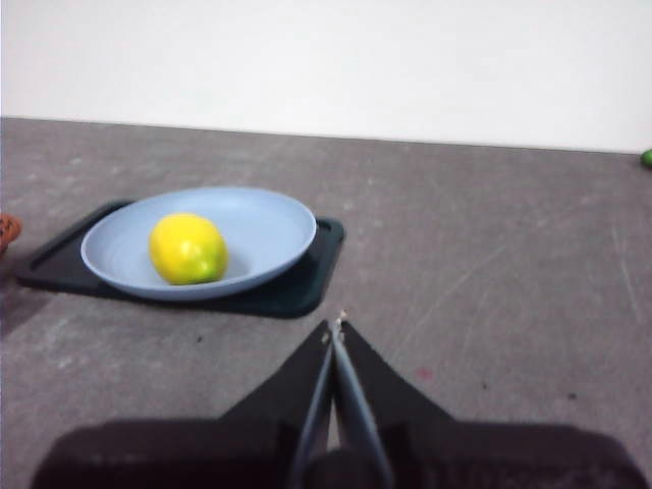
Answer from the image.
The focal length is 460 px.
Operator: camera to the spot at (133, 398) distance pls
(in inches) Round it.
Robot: 11
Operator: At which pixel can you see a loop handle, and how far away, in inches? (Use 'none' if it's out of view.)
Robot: none
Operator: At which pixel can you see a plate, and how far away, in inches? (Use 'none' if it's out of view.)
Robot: (266, 230), 18 inches
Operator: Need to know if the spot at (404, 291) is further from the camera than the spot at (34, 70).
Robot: No.
